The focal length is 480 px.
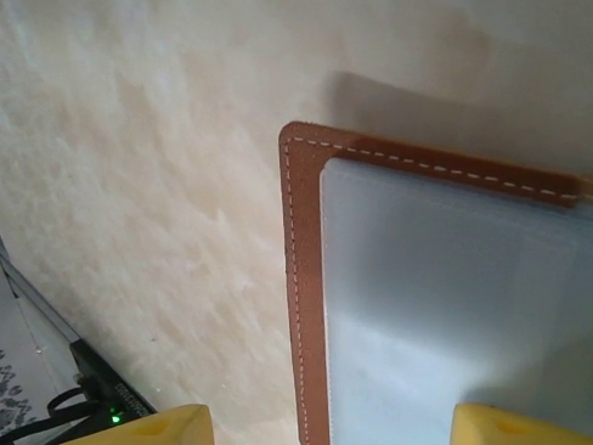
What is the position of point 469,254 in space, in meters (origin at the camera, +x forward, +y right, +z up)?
(0.076, 0.028, -0.005)

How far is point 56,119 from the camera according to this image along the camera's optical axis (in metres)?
0.24

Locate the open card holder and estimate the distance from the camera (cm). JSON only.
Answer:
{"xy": [306, 315], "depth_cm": 11.7}

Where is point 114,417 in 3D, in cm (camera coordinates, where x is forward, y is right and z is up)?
(33.8, -12.8, -13.8)

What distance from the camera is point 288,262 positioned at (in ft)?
0.38

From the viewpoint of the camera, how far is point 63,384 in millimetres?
570

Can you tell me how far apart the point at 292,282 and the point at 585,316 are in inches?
2.61

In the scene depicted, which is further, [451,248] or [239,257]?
[239,257]

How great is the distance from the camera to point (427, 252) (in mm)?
82

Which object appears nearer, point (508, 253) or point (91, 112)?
point (508, 253)

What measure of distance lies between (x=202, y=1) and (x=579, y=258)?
10.9 cm

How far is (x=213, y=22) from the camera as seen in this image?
0.416 feet

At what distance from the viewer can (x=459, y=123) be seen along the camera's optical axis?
86mm

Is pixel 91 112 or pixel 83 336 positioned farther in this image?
pixel 83 336

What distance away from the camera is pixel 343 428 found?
123 mm

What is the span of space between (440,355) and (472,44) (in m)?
0.06

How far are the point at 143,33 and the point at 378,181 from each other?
105mm

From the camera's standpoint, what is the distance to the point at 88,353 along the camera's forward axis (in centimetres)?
38.7
